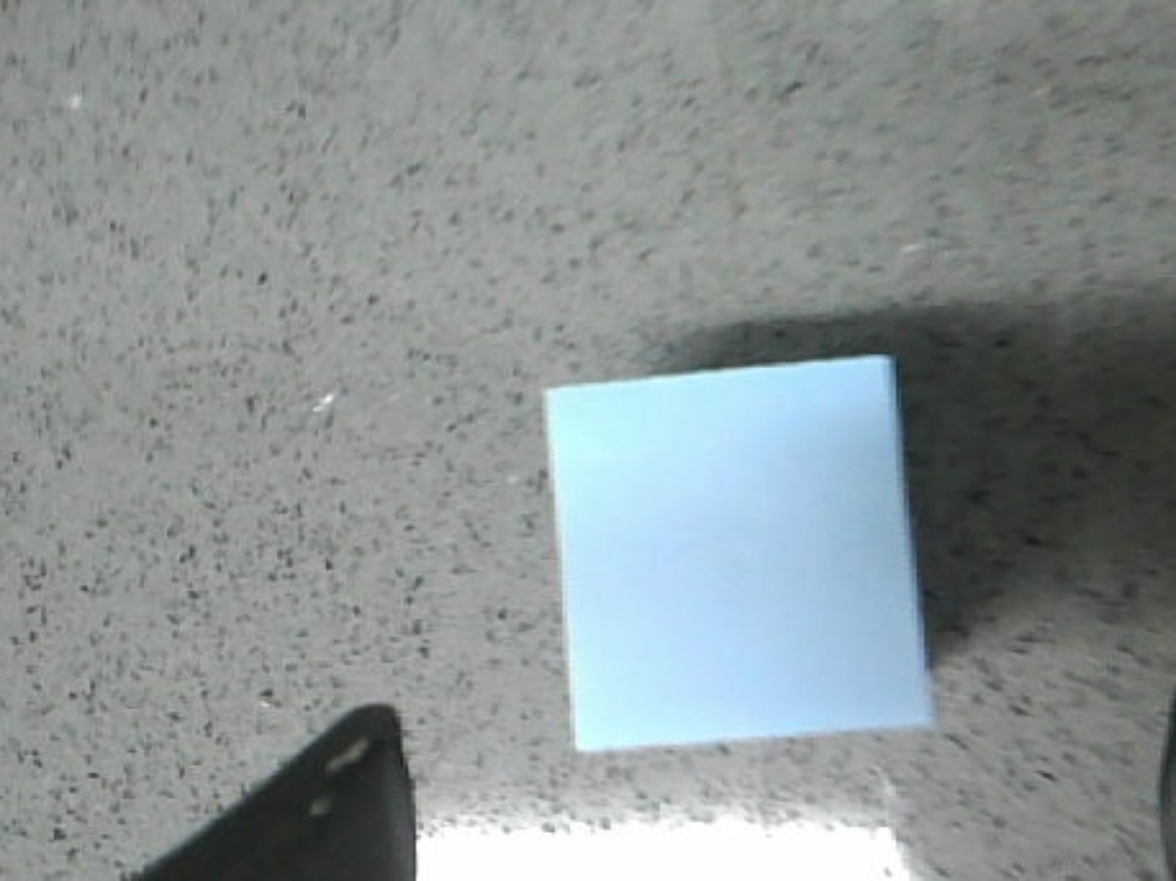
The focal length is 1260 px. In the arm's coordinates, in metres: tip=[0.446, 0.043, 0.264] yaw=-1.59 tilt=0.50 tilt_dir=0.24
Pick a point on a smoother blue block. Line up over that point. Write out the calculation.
Smoother blue block: pixel (730, 502)
Where the gripper would land: (883, 703)
Error right in the picture ≈ -0.025 m
Error up in the picture ≈ 0.034 m
Picture right, in the arm's axes = (cos(yaw), sin(yaw)) = (cos(-1.59), sin(-1.59)) = (-0.019, -1.000)
Picture up, in the arm's axes = (-sin(yaw), cos(yaw)) = (1.000, -0.019)
Move = error right * picture right + error up * picture up = -0.025 * (-0.019, -1.000) + 0.034 * (1.000, -0.019) = (0.034, 0.024) m
New position = tip + move = (0.446, 0.043) + (0.034, 0.024) = (0.480, 0.067) m
Distance to move = sqrt(0.034^2 + 0.024^2) = 0.042 m
Lined up to begin with (within 0.02 m)? 0.042 >= 0.02, so no
